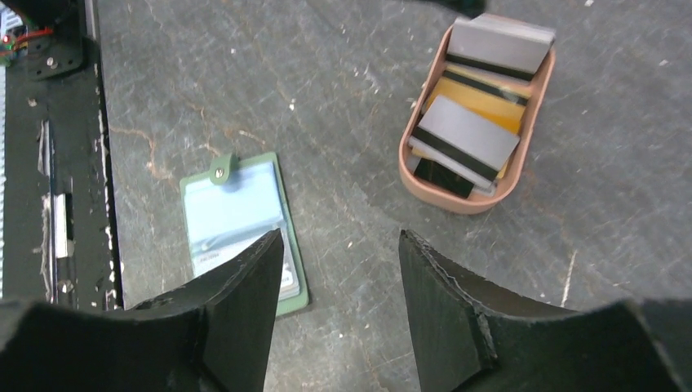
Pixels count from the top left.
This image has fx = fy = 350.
1. is the point at 42,73 more distant from the lens than the point at 589,108
Yes
2. Estimate the camera's range to the point at 315,114.
37.3cm
3. Find the distance between the point at 463,146 and the camera.
32.5cm
4. delta depth the point at 113,131 vs the point at 379,296?
8.5cm
